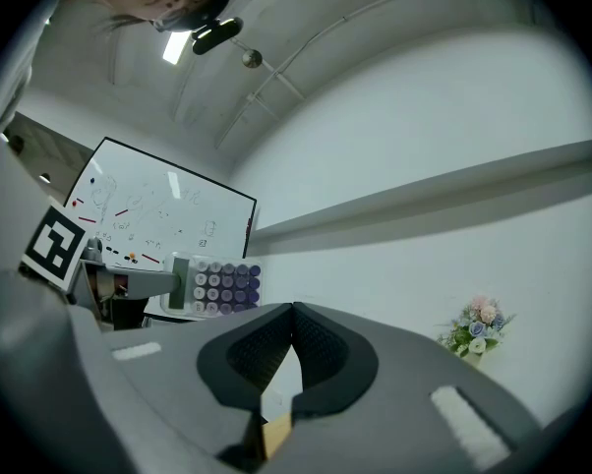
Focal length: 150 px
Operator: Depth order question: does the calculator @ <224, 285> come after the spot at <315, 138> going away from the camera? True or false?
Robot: false
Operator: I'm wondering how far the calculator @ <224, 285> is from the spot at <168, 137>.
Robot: The distance is about 282.3 cm.
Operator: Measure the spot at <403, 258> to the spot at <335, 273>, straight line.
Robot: My estimate is 31.2 cm.
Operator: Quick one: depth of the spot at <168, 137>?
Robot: I'd estimate 157.0 cm.
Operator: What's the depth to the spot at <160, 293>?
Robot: The depth is 13.3 cm.
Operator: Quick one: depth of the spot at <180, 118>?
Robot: The camera is 155.6 cm from the spot at <180, 118>.
